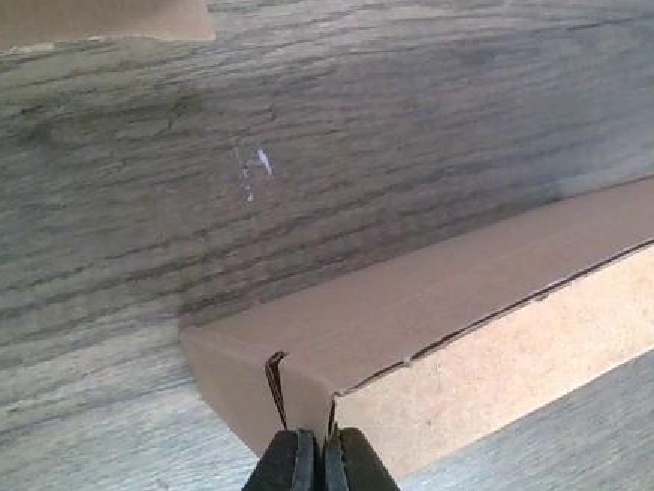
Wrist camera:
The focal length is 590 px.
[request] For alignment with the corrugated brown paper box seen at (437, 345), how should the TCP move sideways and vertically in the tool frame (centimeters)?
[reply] right by 2 centimeters, up by 1 centimeter
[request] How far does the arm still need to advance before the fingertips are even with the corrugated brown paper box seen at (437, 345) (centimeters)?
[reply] 2 centimeters
